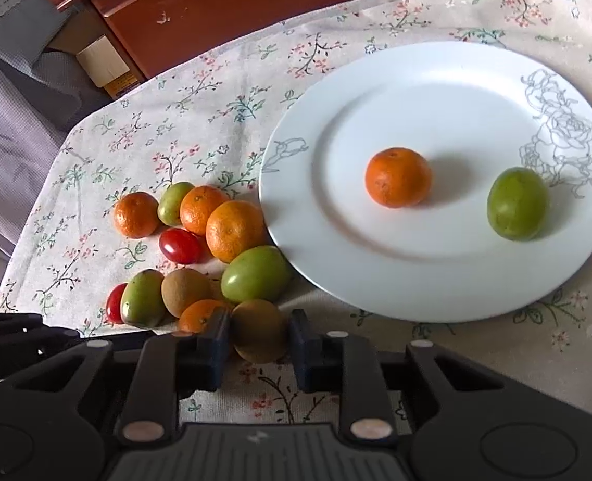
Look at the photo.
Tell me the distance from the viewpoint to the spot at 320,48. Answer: 298 mm.
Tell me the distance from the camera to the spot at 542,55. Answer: 210 mm.
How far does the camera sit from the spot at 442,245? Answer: 171 mm.
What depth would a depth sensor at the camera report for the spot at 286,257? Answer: 185 mm.
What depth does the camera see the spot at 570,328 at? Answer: 130 mm.
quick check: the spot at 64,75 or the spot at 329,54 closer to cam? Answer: The spot at 329,54.
